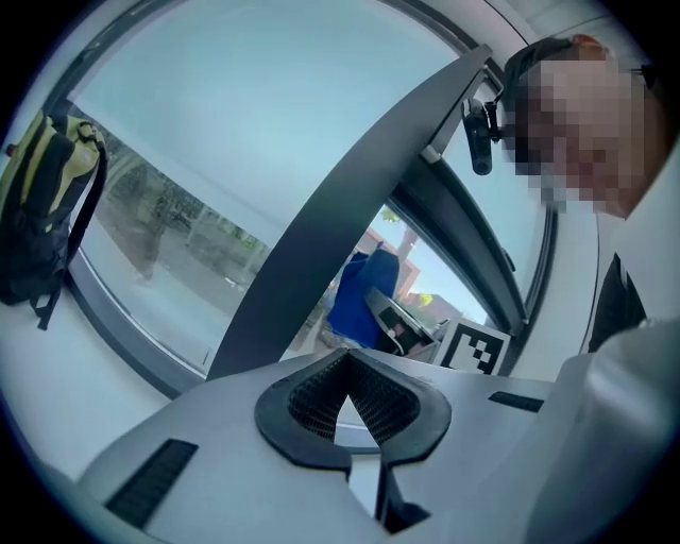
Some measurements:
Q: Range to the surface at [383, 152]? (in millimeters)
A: roughly 158 mm
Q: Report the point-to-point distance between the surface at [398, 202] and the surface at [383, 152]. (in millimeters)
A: roughly 168 mm
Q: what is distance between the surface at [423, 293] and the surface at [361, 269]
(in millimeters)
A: roughly 280 mm
